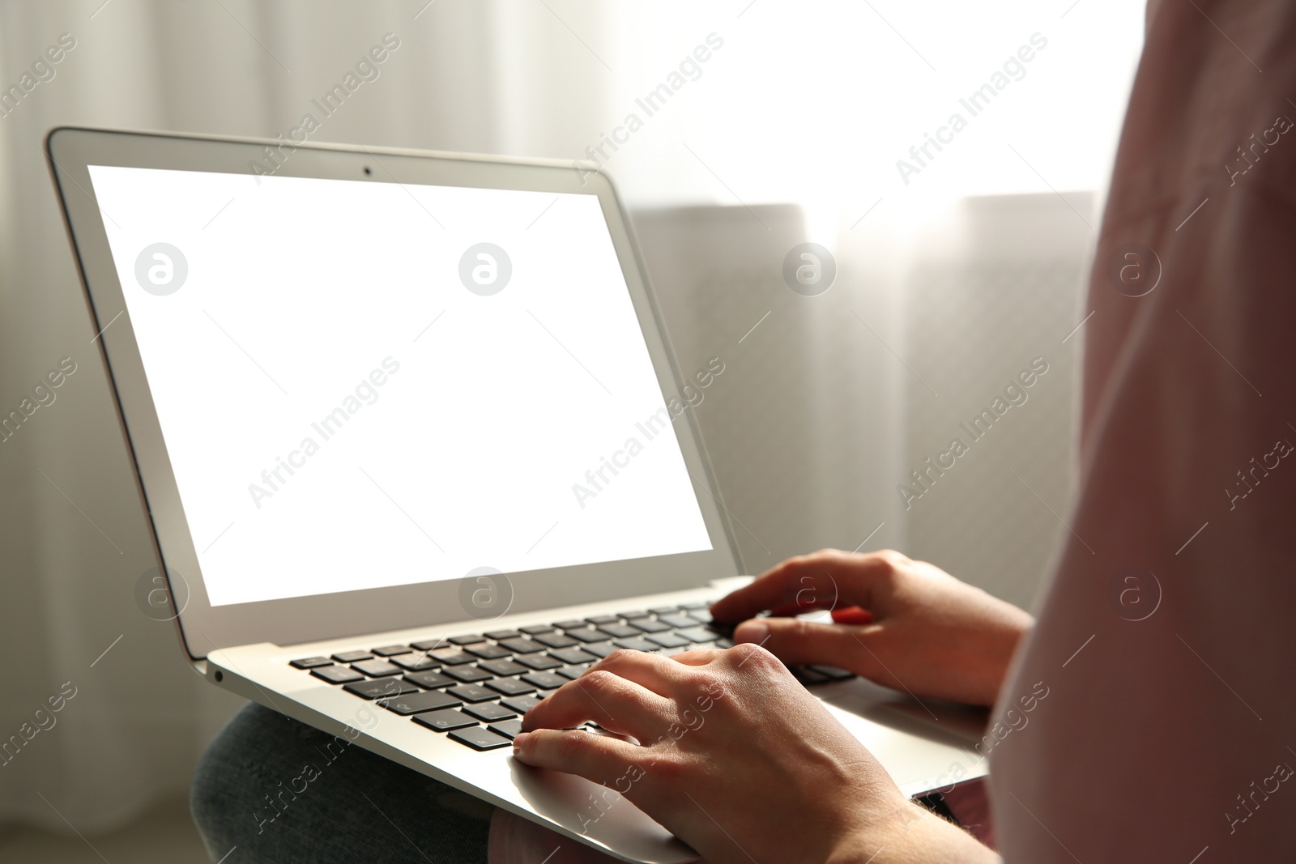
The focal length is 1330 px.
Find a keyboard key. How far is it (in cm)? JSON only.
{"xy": [421, 702], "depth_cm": 48.7}
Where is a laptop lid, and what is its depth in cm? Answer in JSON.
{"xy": [385, 382], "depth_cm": 62.7}
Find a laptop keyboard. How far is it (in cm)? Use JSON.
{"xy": [512, 669], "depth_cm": 53.6}
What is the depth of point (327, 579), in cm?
57.4
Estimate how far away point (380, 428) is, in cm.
61.6
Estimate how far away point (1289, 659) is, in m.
0.298
